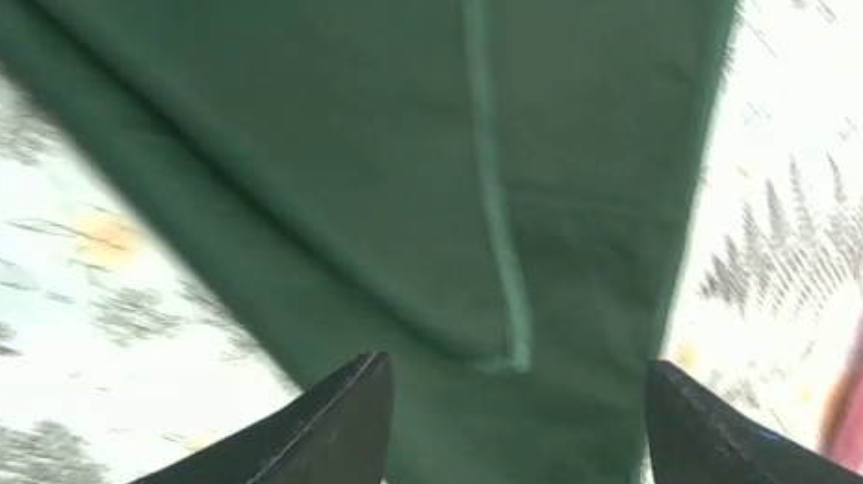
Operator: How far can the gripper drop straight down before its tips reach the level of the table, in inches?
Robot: About 4.1 inches
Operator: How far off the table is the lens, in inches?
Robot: About 8.6 inches
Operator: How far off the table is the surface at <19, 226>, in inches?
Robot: About 0.0 inches
